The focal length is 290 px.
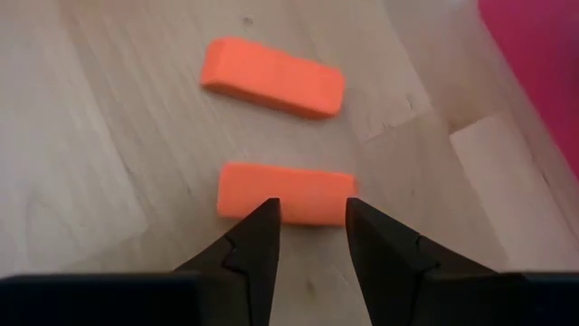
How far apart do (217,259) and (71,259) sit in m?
0.068

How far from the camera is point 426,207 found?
133 millimetres

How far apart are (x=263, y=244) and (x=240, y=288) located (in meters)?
0.019

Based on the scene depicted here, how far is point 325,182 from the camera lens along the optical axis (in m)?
0.113

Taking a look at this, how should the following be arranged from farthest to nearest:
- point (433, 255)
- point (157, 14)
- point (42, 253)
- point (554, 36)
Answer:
point (554, 36) > point (157, 14) > point (42, 253) > point (433, 255)

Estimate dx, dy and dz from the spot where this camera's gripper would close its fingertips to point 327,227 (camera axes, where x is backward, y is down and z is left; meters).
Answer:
(-0.011, 0.009, -0.005)

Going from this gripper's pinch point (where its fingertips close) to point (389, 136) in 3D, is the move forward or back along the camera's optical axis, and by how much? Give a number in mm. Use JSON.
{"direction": "forward", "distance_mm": 25}

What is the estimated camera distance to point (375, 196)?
12.8 centimetres

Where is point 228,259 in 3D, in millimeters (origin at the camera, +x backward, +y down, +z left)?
(-62, 21, 13)

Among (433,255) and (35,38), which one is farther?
(35,38)

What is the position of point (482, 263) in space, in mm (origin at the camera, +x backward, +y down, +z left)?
(-135, 47, -90)

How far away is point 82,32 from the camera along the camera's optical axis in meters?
0.109

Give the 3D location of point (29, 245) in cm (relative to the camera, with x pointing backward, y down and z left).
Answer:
(-9.6, 2.8, 8.5)

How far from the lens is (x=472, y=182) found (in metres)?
0.141

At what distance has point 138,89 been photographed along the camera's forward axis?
0.111 metres

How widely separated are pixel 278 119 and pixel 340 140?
2.9cm

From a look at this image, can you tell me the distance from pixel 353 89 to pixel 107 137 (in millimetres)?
102

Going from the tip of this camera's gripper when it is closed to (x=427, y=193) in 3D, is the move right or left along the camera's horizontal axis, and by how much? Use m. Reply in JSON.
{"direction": "right", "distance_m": 0.053}

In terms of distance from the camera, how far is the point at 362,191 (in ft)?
0.415

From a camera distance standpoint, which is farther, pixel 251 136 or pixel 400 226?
pixel 251 136

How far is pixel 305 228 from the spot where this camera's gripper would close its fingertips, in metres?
0.013

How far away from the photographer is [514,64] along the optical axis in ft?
0.518

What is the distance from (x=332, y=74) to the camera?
0.398 feet

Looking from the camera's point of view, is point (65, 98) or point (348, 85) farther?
point (348, 85)

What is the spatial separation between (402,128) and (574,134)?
0.095 m

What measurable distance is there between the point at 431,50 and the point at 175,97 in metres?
0.124

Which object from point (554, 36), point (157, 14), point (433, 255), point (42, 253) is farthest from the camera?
point (554, 36)
